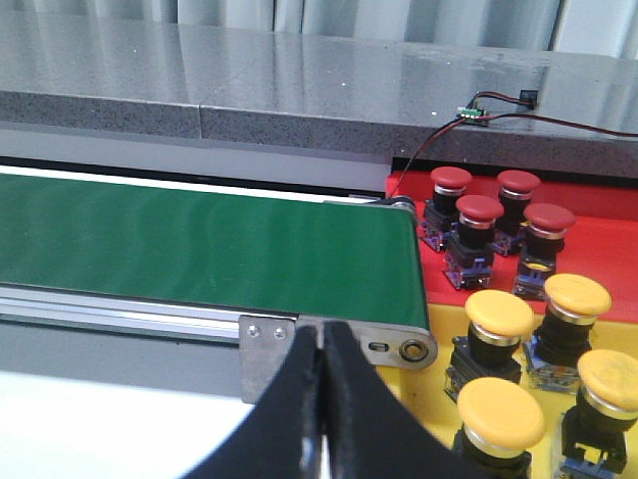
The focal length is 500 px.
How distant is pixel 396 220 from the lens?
40.0 cm

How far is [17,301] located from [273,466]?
0.971 ft

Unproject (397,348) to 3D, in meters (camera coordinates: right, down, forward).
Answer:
(0.045, 0.062, 0.290)

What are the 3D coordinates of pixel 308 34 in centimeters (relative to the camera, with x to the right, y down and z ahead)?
(-2.2, -44.0, 107.0)

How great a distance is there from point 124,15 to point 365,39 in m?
0.561

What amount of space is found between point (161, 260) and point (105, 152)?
340 mm

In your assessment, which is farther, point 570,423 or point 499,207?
point 499,207

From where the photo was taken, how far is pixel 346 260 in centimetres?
34.5

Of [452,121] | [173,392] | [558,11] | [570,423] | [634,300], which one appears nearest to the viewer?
[570,423]

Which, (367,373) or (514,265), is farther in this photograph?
(514,265)

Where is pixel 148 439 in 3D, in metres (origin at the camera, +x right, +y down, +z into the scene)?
(-0.099, 0.116, 0.297)

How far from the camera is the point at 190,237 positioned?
1.176 ft

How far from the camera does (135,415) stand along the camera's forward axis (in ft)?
1.019

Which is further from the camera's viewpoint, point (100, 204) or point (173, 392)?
point (100, 204)

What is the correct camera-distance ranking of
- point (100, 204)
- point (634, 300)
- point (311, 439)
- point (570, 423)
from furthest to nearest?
1. point (634, 300)
2. point (100, 204)
3. point (570, 423)
4. point (311, 439)

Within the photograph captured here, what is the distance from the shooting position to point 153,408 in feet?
1.035

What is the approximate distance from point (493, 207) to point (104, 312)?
0.296 metres

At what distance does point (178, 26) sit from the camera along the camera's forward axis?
106.6 cm

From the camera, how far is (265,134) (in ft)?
1.841

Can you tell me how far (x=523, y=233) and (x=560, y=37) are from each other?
31.19 inches

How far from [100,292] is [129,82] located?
0.416 metres

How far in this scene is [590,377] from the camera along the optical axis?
0.839 ft

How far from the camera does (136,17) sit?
1.151m
